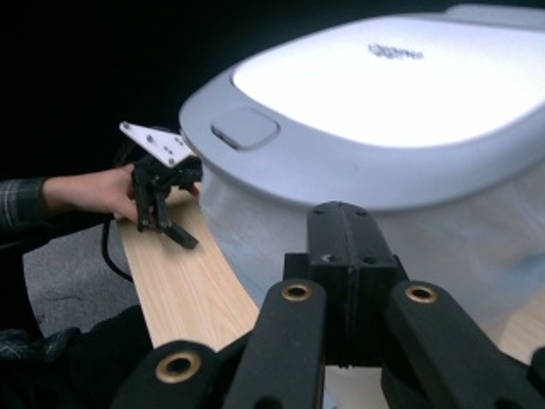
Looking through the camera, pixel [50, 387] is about 42.1 centimetres away.
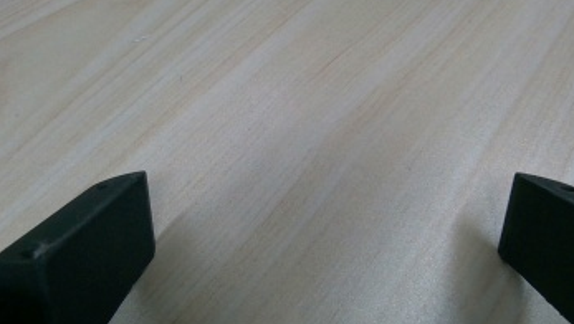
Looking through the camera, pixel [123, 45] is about 13.2 centimetres away.
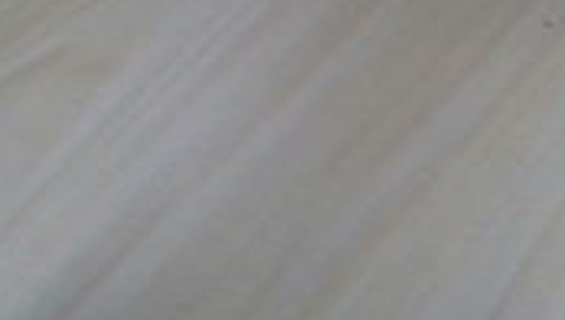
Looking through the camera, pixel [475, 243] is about 19.7 centimetres away.
